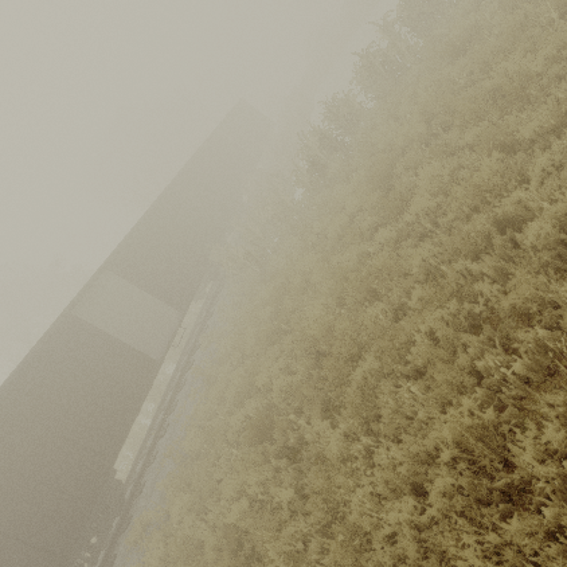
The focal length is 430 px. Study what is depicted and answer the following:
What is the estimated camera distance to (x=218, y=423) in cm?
1041

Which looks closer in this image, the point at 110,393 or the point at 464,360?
the point at 464,360

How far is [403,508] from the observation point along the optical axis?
12.4 ft

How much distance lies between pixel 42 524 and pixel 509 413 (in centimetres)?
1073

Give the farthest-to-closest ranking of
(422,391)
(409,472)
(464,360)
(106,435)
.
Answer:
(106,435) > (422,391) > (464,360) > (409,472)

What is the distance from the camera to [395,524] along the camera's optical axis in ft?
13.0

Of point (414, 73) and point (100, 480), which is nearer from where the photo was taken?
point (100, 480)

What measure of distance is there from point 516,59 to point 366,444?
6.22m

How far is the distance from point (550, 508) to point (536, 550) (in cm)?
30

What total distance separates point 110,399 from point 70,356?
1855mm

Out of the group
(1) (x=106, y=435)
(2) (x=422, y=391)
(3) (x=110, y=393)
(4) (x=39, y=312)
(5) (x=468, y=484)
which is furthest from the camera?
(4) (x=39, y=312)

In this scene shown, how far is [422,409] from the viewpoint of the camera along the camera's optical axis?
4.87 m

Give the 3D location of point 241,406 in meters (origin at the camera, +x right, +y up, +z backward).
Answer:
(-1.02, -2.94, -9.97)

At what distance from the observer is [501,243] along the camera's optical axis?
5242 mm

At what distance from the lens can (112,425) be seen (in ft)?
40.3

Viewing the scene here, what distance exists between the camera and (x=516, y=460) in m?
3.47

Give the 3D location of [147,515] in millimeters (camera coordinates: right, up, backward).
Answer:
(-3512, -5958, -10416)

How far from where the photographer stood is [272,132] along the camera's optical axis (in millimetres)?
34979

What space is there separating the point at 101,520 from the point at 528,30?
1463 cm

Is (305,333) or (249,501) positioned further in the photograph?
(305,333)

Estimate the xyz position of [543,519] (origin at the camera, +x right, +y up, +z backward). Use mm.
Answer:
(1847, -1688, -3034)
